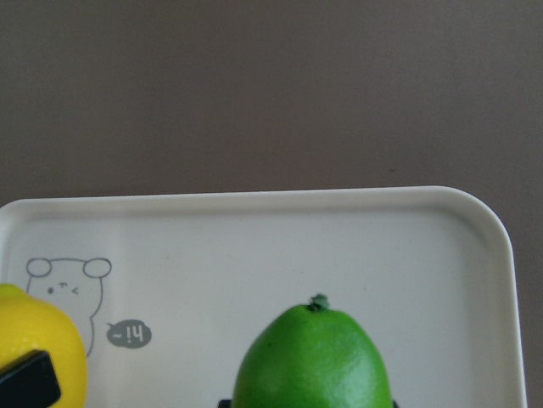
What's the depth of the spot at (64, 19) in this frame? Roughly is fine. The range from the camera to the spot at (64, 19) is 28 centimeters.
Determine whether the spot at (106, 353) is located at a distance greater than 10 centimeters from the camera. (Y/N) Y
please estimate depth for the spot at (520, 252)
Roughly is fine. The distance between the camera and the spot at (520, 252) comes out to 20 centimeters.
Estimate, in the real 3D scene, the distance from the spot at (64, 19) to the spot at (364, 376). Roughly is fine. Going straight from the spot at (64, 19) to the spot at (364, 376) covers 30 centimeters.
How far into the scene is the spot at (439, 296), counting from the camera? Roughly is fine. The camera is separated from the spot at (439, 296) by 20 centimeters.
